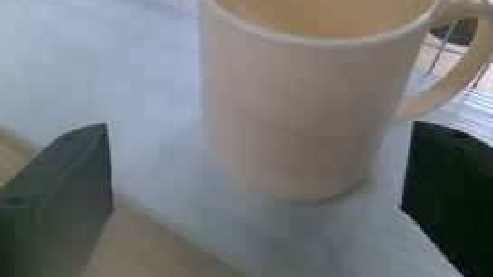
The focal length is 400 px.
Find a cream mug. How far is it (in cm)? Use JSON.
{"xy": [321, 2], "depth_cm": 17.0}
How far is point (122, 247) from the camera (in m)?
0.182
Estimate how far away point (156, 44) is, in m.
0.258
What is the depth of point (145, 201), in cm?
18.0
